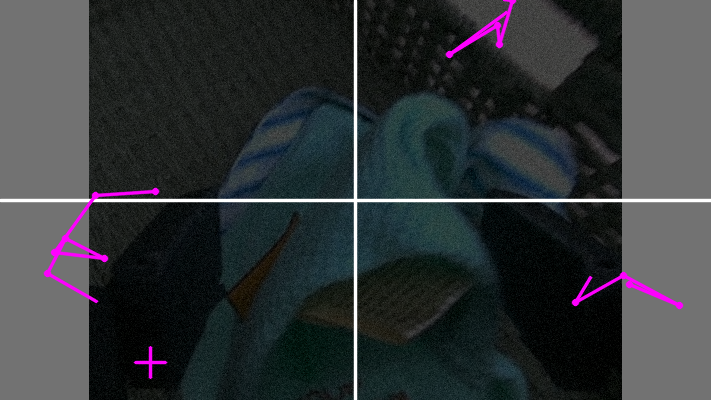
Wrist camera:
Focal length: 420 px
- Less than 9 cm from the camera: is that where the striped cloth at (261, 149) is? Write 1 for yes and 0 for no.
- 0
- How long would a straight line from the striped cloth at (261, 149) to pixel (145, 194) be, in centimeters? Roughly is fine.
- Around 6 cm, point to point.
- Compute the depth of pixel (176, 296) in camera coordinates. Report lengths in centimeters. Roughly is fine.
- The camera is 7 cm from pixel (176, 296).
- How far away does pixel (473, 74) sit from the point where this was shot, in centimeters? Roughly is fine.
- 17 cm or so.
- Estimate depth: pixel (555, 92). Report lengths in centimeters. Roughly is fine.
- It's about 15 cm away.
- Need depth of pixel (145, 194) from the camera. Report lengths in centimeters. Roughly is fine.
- Around 20 cm.
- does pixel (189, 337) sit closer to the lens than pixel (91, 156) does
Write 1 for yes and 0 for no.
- 1
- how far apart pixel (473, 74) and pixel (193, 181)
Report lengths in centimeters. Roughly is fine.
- Around 14 cm.
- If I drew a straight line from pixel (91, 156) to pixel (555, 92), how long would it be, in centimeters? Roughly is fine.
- Estimated: 21 cm.
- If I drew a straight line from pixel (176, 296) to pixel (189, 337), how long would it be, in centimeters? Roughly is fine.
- Around 1 cm, point to point.
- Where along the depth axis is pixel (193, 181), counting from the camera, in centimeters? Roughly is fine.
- Somewhere near 20 cm.
